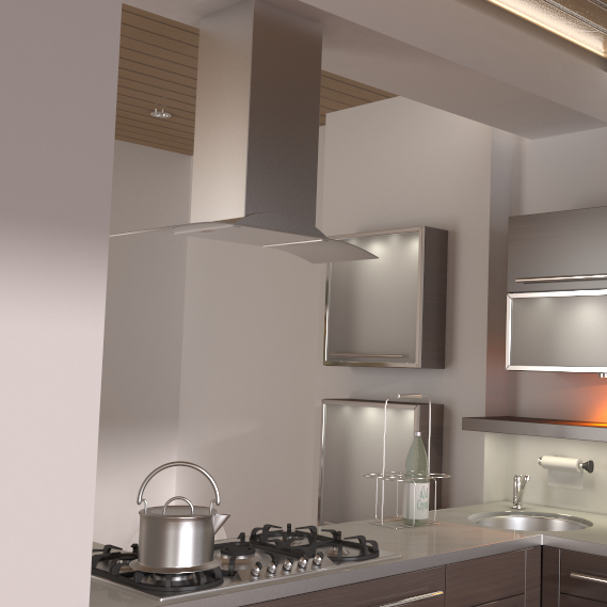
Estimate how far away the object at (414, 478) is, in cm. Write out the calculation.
Edges: (417, 432), (414, 525)
True span ≈ 32.7 cm
Apparent span = √((417 − 414)² + (525 − 432)²) = 93 px
Focal length ≈ 950 px
Distance = focal length × true span ÷ apparent span = 950 × 32.7 ÷ 93 = 334.0 cm
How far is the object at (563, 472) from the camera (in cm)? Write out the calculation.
Edges: (540, 465), (583, 470)
True span ≈ 16.7 cm
Apparent span = √((583 − 540)² + (470 − 465)²) = 43 px
Distance = focal length × true span ÷ apparent span = 950 × 16.7 ÷ 43 = 369.0 cm
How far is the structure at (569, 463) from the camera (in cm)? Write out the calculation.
Edges: (538, 461), (594, 466)
True span ≈ 22.0 cm
Apparent span = √((594 − 538)² + (466 − 461)²) = 56 px
Distance = focal length × true span ÷ apparent span = 950 × 22.0 ÷ 56 = 373.2 cm
